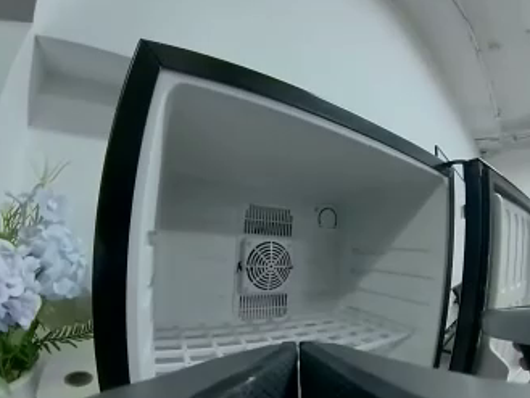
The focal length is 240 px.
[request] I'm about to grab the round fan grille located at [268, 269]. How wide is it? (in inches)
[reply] about 3.2 inches
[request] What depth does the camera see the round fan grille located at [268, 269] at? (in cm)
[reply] about 39.3 centimeters
